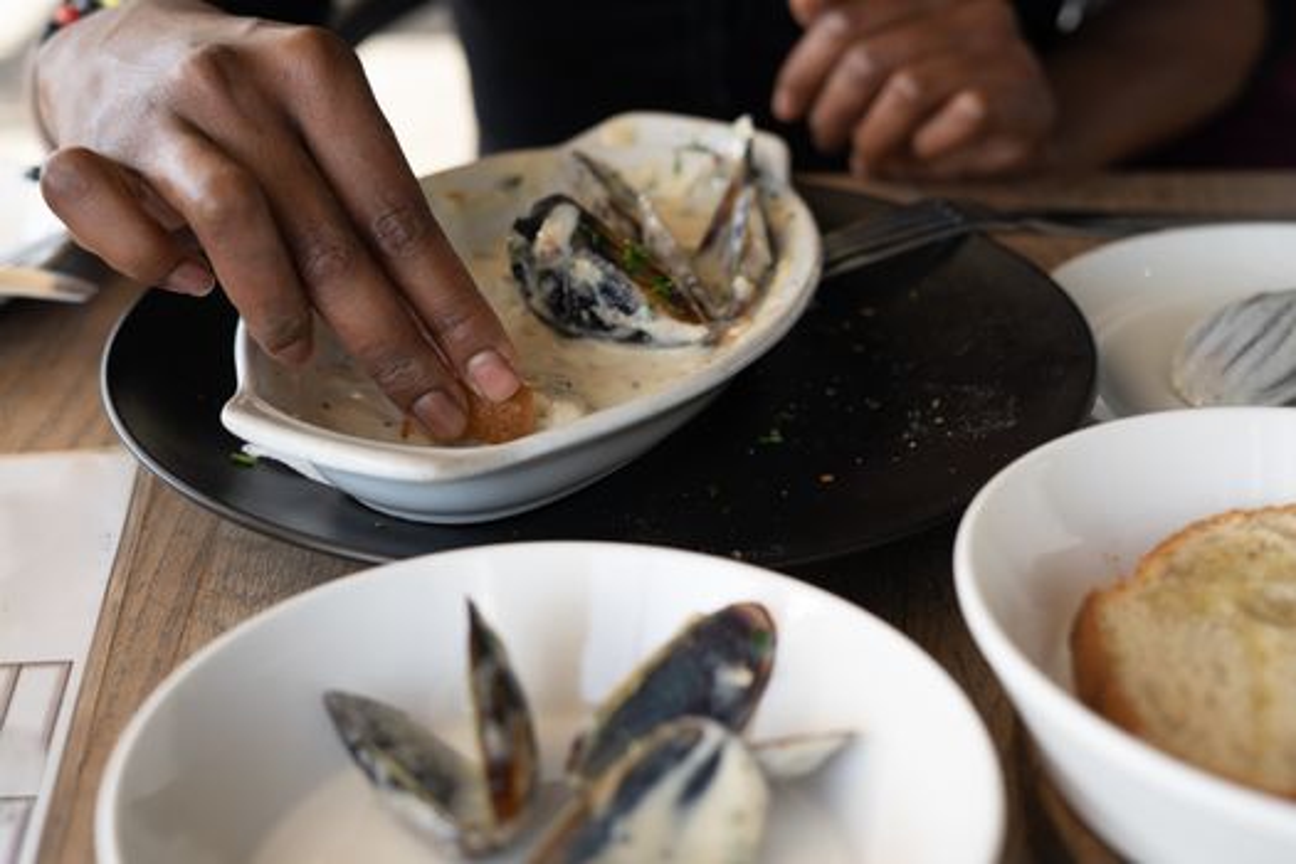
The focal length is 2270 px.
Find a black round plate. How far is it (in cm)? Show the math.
Pixel: (734, 465)
Endpoints: (141, 457), (1089, 391)
Size in pixels = √((1089 − 141)² + (457 − 391)²) = 950 px
True size ≈ 26.6 cm
Depth = focal length × true size / size in pixels = 2270 × 26.6 / 950 = 63.6 cm
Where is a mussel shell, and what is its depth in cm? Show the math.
Pixel: (502, 724)
Endpoints: (470, 601), (519, 820)
Size in pixels = √((519 − 470)² + (820 − 601)²) = 224 px
True size ≈ 4.7 cm
Depth = focal length × true size / size in pixels = 2270 × 4.7 / 224 = 47.6 cm
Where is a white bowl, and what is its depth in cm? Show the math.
Pixel: (554, 450)
Endpoints: (302, 470), (791, 193)
Size in pixels = √((791 − 302)² + (470 − 193)²) = 562 px
True size ≈ 14.7 cm
Depth = focal length × true size / size in pixels = 2270 × 14.7 / 562 = 59.4 cm
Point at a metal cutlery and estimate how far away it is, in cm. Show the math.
Pixel: (976, 218)
Endpoints: (823, 238), (1262, 218)
Size in pixels = √((1262 − 823)² + (238 − 218)²) = 439 px
True size ≈ 14.2 cm
Depth = focal length × true size / size in pixels = 2270 × 14.2 / 439 = 73.4 cm
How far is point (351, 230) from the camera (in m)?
0.60
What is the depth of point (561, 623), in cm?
51.1
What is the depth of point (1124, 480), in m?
0.54
